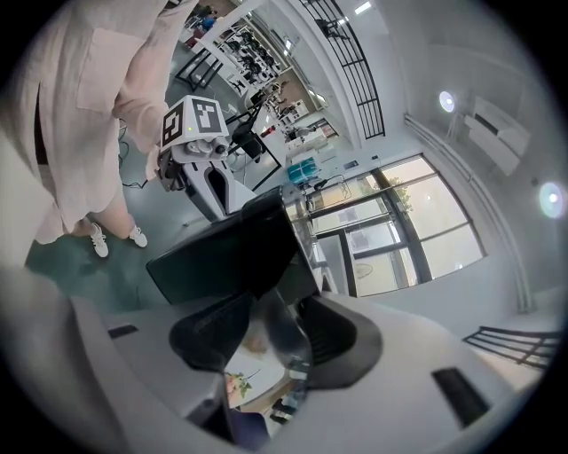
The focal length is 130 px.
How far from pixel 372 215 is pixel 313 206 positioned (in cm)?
189.2

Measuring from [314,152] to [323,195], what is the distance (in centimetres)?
164.8

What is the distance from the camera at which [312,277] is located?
0.072 metres

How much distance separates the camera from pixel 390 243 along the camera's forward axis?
264.1cm

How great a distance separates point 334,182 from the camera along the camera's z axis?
13.989 ft

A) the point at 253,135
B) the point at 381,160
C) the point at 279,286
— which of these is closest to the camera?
the point at 279,286

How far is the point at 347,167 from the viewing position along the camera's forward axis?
12.980ft

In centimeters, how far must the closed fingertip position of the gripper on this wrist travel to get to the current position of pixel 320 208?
442.1

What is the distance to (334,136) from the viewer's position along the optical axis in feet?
17.003

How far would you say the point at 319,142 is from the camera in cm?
456.1

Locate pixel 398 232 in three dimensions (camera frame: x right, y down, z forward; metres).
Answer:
(2.919, 0.192, 2.605)

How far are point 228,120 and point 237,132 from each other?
35.12 inches

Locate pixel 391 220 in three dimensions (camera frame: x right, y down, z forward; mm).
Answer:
(2894, -116, 2796)

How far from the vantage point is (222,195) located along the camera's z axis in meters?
0.219

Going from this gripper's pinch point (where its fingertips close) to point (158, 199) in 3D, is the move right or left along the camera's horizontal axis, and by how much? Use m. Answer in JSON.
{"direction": "left", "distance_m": 1.067}

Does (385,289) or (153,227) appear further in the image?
(385,289)

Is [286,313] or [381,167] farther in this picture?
[381,167]

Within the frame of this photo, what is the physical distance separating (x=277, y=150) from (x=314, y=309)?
1.937m

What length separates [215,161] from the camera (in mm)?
203

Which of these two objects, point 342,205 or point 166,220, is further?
point 342,205

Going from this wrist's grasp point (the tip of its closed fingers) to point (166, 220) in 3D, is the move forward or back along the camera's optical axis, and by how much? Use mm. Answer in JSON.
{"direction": "forward", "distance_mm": 877}

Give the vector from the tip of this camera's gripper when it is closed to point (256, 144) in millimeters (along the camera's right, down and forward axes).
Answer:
(-268, -1063, 1423)

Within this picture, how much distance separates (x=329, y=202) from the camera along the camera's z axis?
163.38 inches

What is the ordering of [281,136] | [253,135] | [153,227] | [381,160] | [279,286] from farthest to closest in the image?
[381,160], [281,136], [253,135], [153,227], [279,286]

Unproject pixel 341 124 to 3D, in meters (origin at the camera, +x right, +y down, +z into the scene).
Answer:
(2.675, -4.246, 4.555)

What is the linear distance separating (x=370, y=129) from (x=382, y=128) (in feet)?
1.534

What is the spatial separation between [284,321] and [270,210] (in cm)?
7.2
